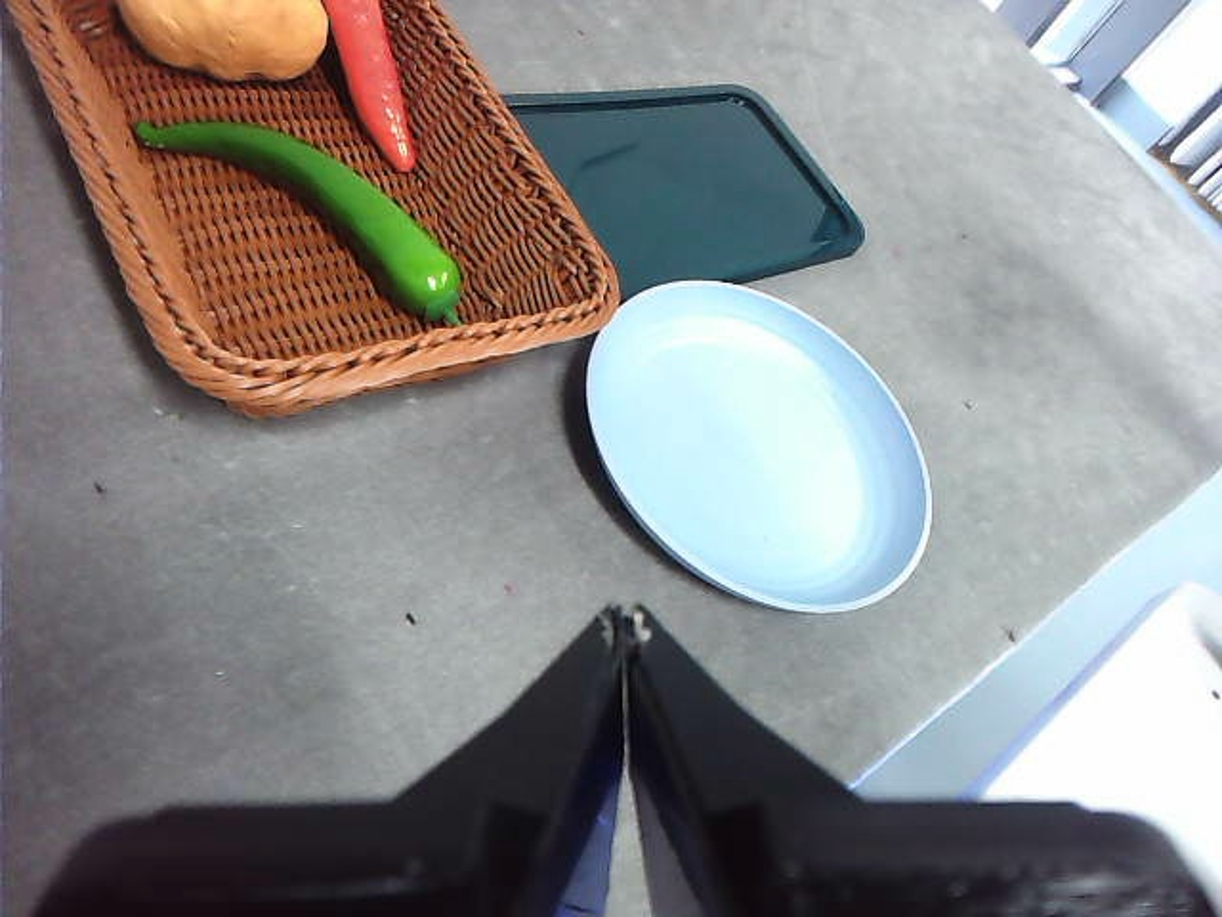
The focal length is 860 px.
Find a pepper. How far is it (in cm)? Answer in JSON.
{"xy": [327, 186], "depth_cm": 39.2}
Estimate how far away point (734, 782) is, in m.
0.081
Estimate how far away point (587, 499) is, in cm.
40.7
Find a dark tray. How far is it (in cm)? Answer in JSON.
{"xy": [688, 182], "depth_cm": 56.5}
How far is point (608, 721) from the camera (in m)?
0.108
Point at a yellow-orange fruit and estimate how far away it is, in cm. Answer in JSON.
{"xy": [226, 29], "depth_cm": 40.1}
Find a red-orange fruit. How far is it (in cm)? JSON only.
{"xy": [373, 79], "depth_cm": 43.8}
